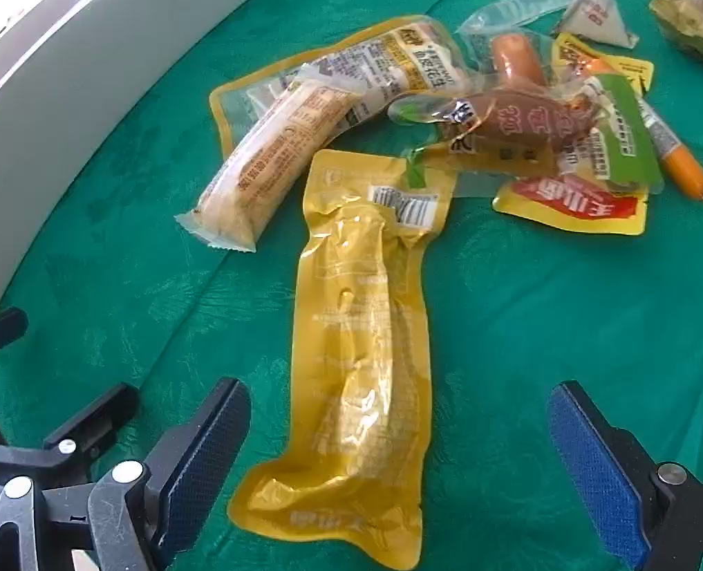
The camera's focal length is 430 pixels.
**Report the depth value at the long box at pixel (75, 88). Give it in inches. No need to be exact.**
9 inches.

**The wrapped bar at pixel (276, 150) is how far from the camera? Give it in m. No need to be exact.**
0.18 meters.

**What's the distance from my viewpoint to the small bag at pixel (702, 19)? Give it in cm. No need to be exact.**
16 centimeters.

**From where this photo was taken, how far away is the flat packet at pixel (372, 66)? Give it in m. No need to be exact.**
0.20 meters.

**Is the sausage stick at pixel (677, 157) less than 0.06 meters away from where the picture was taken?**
No.

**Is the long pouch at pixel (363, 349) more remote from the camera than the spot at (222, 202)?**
No.

